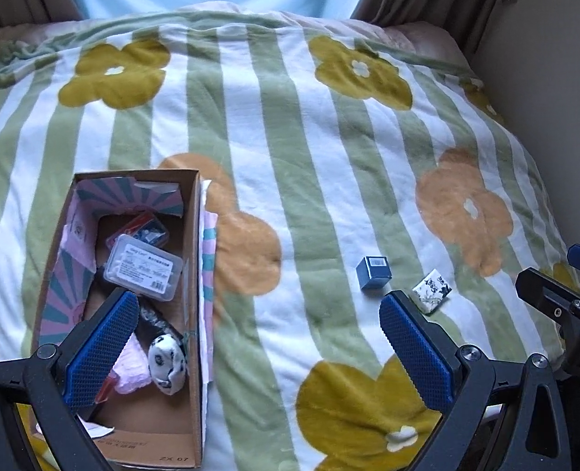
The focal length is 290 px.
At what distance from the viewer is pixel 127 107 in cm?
46.8

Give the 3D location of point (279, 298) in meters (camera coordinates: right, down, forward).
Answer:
(-0.014, 0.089, 0.396)

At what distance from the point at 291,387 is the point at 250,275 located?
0.164m

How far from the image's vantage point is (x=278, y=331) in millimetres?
373

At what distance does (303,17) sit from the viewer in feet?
2.459

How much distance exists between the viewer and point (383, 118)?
58.5 centimetres

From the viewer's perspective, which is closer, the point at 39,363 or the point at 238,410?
the point at 39,363

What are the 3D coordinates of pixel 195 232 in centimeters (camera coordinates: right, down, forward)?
(-10.4, -0.3, 30.3)

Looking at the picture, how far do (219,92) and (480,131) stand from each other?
73.8cm

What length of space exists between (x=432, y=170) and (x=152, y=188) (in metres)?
0.544

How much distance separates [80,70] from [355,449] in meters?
0.917

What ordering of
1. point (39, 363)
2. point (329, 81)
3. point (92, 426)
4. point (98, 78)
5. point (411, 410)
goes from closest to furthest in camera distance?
1. point (39, 363)
2. point (92, 426)
3. point (411, 410)
4. point (98, 78)
5. point (329, 81)

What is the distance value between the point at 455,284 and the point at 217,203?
44.9 cm

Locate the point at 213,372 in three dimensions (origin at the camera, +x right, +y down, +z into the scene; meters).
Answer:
(-0.089, 0.168, 0.313)

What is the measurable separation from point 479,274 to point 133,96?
2.585 ft

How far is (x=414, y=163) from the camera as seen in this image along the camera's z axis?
0.557 metres

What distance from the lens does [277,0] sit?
819 millimetres

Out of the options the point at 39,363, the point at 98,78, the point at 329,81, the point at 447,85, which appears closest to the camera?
the point at 39,363

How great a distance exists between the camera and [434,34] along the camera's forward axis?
857 mm

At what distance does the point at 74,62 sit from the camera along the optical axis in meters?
0.480

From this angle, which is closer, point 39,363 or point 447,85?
point 39,363

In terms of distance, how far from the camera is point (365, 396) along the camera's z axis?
12.84 inches

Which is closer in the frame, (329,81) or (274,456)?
(274,456)
